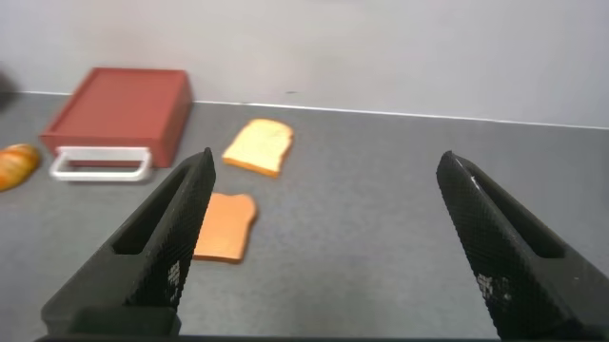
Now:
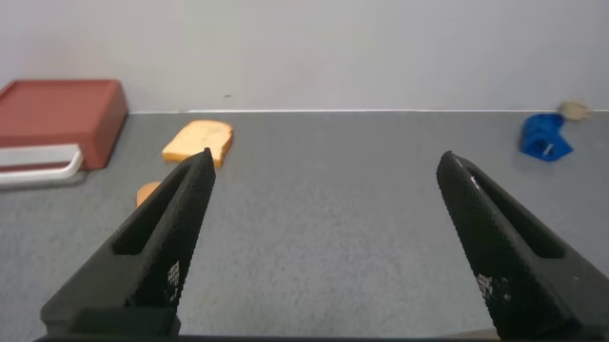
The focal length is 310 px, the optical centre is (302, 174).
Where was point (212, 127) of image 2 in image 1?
[272, 130]
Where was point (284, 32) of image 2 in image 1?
[359, 32]
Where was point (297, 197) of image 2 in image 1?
[351, 223]
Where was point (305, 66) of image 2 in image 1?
[378, 68]
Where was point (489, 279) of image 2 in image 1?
on the gripper
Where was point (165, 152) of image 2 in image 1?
[224, 156]
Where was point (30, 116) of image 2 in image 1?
[107, 112]
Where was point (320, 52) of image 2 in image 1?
[396, 54]
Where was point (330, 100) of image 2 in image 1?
[399, 103]
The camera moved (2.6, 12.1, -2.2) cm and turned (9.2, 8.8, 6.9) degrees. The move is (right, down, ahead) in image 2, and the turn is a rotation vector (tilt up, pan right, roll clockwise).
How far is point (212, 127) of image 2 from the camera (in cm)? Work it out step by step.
In image 1: (272, 130)
Lens distortion: small
Without the rotation = (272, 130) rotated by (-9.2, -8.8, -6.9) degrees = (221, 186)
Disparity in y = 186 - 127 = 59 px
Pixels from centre = 186 - 174 = 12 px
Depth = (focal length × move down - pixels from centre × move ahead) / disparity = (310 × 12.1 - 12 × (-2.2)) / 59 = (3751 - (-26.4)) / 59 = 3777.4 / 59 = 64.0 cm
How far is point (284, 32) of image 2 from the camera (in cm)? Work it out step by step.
In image 1: (359, 32)
Lens distortion: small
Without the rotation = (359, 32) rotated by (-9.2, -8.8, -6.9) degrees = (296, 87)
Disparity in y = 87 - 32 = 55 px
Pixels from centre = 87 - 174 = -87 px
Depth = (focal length × move down - pixels from centre × move ahead) / disparity = (310 × 12.1 - (-87) × (-2.2)) / 55 = (3751 - 191.4) / 55 = 3559.6 / 55 = 64.7 cm
